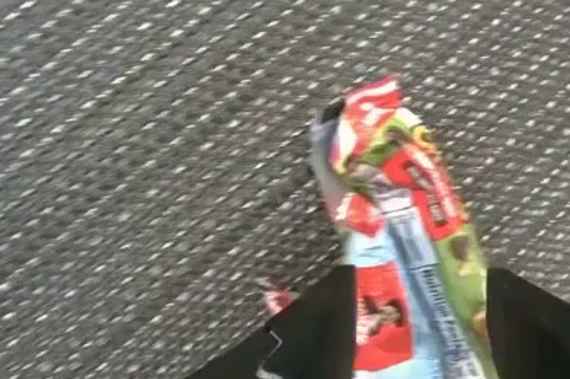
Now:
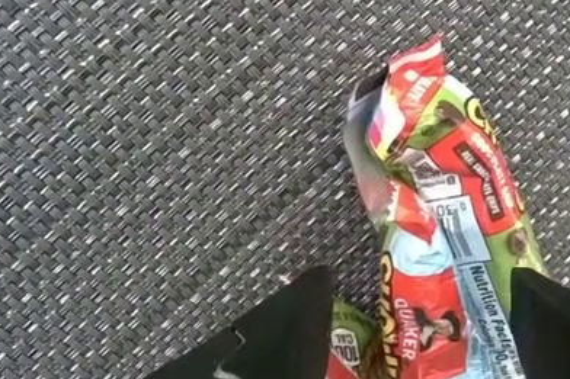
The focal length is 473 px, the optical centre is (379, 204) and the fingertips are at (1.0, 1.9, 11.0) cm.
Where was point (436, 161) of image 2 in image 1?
[389, 177]
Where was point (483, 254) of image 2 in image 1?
[431, 258]
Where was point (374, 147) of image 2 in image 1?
[334, 164]
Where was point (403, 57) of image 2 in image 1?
[360, 92]
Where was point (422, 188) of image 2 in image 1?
[380, 201]
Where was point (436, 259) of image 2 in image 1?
[378, 252]
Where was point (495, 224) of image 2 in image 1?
[438, 230]
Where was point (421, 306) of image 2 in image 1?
[369, 295]
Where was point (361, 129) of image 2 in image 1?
[326, 150]
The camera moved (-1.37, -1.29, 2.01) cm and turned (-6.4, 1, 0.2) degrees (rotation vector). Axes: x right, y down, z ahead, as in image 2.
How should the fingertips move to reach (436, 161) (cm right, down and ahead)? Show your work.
In image 1: (389, 177)
Lens distortion: small
With the camera's turn undone = (389, 177) rotated by (6.4, -1, -0.2) degrees = (381, 123)
Disparity in x = 381 - 436 = -55 px
Pixels from centre = 381 - 379 = 2 px
Depth = (focal length * move right - pixels from centre * move ahead) / disparity = (473 * (-1.37) - 2 * 2.01) / (-55) = (-648.01 - 4.02) / (-55) = -652.03 / (-55) = 11.9 cm
Right of the camera = (x - centre x) * depth / focal length = (436 - 379) * 11.9 / 473 = 1.4 cm
Down from the camera = (y - centre y) * depth / focal length = (161 - 204) * 11.9 / 473 = -1.1 cm
From the fingertips = (right, down, depth) - fingertips = (1.4, -1.1, 11.9) - (1.0, 1.9, 11.0) = (0.4, -3.0, 0.9) cm
Would the fingertips close on that exact spot? no
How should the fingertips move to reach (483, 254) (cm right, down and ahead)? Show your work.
In image 1: (431, 258)
Lens distortion: small
With the camera's turn undone = (431, 258) rotated by (6.4, -1, -0.2) degrees = (422, 205)
Disparity in x = 422 - 483 = -61 px
Pixels from centre = 422 - 379 = 43 px
Depth = (focal length * move right - pixels from centre * move ahead) / disparity = (473 * (-1.37) - 43 * 2.01) / (-61) = (-648.01 - 86.43) / (-61) = -734.44 / (-61) = 12.0 cm
Right of the camera = (x - centre x) * depth / focal length = (483 - 379) * 12.0 / 473 = 2.6 cm
Down from the camera = (y - centre y) * depth / focal length = (254 - 204) * 12.0 / 473 = 1.3 cm
From the fingertips = (right, down, depth) - fingertips = (2.6, 1.3, 12.0) - (1.0, 1.9, 11.0) = (1.6, -0.6, 1.0) cm
Would the fingertips close on that exact spot? maybe
